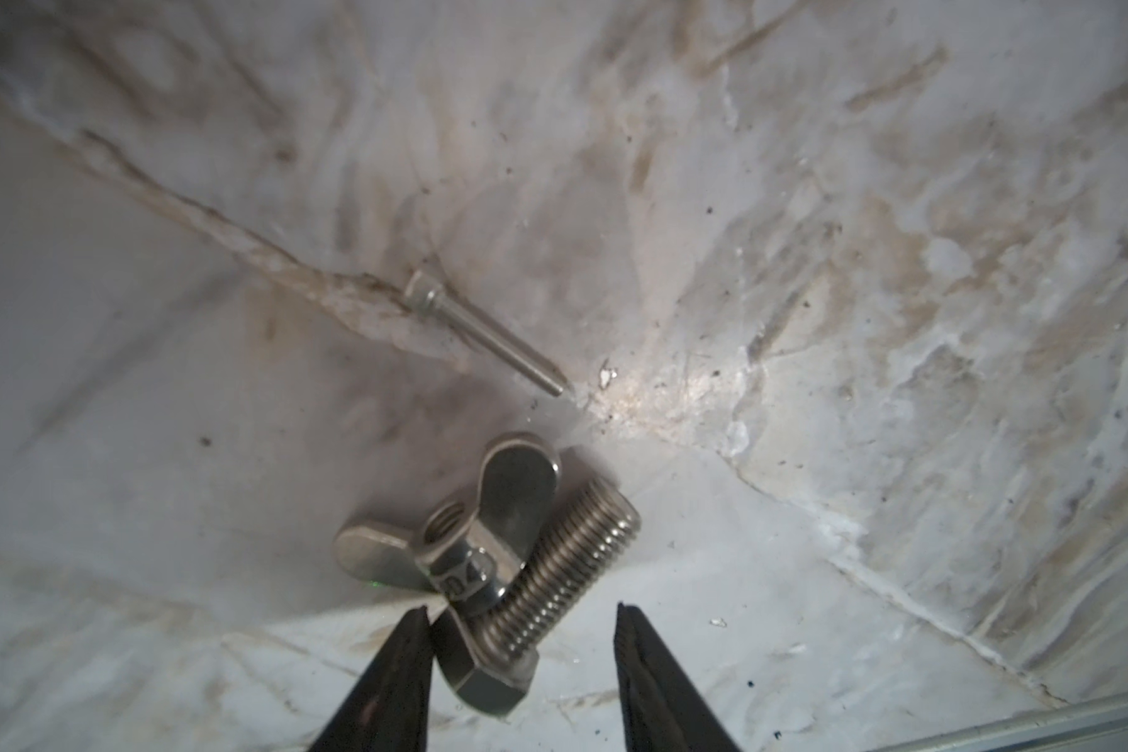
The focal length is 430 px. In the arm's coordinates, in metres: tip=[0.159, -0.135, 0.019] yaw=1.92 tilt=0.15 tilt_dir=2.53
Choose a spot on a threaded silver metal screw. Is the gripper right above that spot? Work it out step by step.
Threaded silver metal screw: pixel (584, 540)
Spot straight below the gripper: (525, 639)
Error right in the picture ~ 0.013 m
Error up in the picture ~ 0.022 m
Picture right, in the arm's axes = (cos(yaw), sin(yaw)) = (cos(1.92), sin(1.92)) = (-0.342, 0.940)
Picture up, in the arm's axes = (-sin(yaw), cos(yaw)) = (-0.940, -0.342)
Move = error right * picture right + error up * picture up = 0.013 * (-0.342, 0.940) + 0.022 * (-0.940, -0.342) = (-0.025, 0.005) m
New position = tip + move = (0.159, -0.135) + (-0.025, 0.005) = (0.134, -0.130) m
Length of the move = sqrt((-0.025)**2 + 0.005**2) = 0.025 m
Lined up (within 0.02 m)? 0.025 >= 0.02, so no
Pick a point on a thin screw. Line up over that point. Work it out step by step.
Thin screw: pixel (433, 299)
Spot straight below the gripper: (525, 639)
Error right in the picture ~ -0.015 m
Error up in the picture ~ 0.067 m
Picture right, in the arm's axes = (cos(yaw), sin(yaw)) = (cos(1.92), sin(1.92)) = (-0.342, 0.940)
Picture up, in the arm's axes = (-sin(yaw), cos(yaw)) = (-0.940, -0.342)
Move = error right * picture right + error up * picture up = -0.015 * (-0.342, 0.940) + 0.067 * (-0.940, -0.342) = (-0.058, -0.037) m
New position = tip + move = (0.159, -0.135) + (-0.058, -0.037) = (0.101, -0.172) m
Length of the move = sqrt((-0.058)**2 + (-0.037)**2) = 0.069 m
Lined up already (within 0.02 m)? 0.069 >= 0.02, so no
